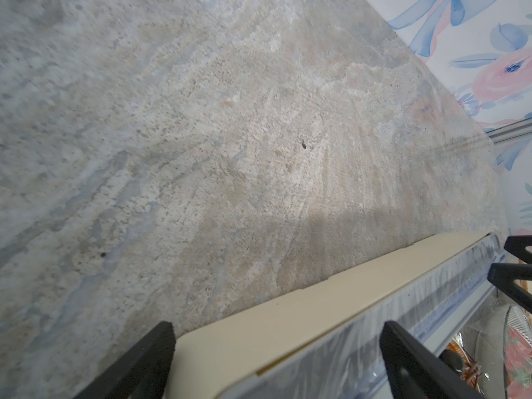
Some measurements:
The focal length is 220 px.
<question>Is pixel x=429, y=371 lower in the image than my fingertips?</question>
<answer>Yes.</answer>
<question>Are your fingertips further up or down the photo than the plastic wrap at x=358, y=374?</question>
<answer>Up.</answer>
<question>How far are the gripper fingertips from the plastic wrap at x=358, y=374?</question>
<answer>About 4.3 centimeters.</answer>
